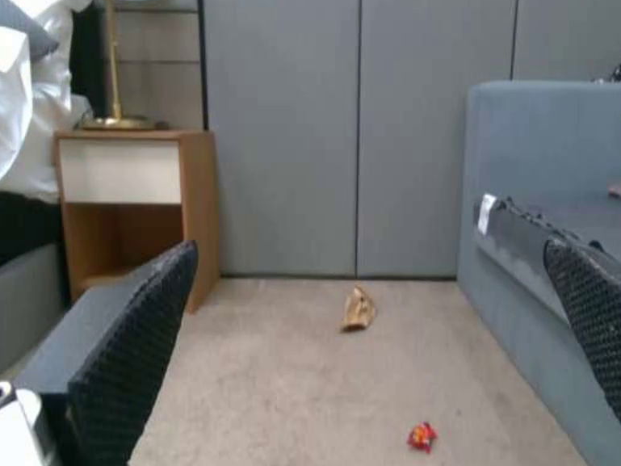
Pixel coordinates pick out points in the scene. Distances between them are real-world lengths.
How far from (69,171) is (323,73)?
0.846m

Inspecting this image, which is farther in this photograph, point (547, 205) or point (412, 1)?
point (412, 1)

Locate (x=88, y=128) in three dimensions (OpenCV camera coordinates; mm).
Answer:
(-680, -239, 1252)

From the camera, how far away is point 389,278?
158.0 centimetres

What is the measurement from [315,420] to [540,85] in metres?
1.061

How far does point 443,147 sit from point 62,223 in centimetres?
128.6

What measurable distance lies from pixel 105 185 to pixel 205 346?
1.624 ft

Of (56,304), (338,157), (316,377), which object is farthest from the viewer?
(338,157)

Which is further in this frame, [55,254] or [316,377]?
[55,254]

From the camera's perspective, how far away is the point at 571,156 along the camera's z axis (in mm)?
1216

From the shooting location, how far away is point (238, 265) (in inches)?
63.66

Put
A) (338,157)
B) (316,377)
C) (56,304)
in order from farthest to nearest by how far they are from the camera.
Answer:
(338,157) → (56,304) → (316,377)

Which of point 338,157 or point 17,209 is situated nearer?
point 17,209

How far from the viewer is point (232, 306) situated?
4.424 feet

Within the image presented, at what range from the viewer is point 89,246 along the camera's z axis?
1.369 metres

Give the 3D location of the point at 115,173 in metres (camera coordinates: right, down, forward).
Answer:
(-0.586, -0.134, 1.222)

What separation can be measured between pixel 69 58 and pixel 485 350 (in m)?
1.513

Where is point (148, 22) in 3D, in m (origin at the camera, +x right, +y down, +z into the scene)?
(-0.571, -0.558, 1.433)

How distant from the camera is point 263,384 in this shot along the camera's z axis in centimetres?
93.1

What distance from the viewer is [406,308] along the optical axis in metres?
1.316

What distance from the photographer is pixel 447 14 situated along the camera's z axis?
1329mm

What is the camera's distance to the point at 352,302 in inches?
48.58

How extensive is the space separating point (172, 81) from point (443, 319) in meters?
1.144
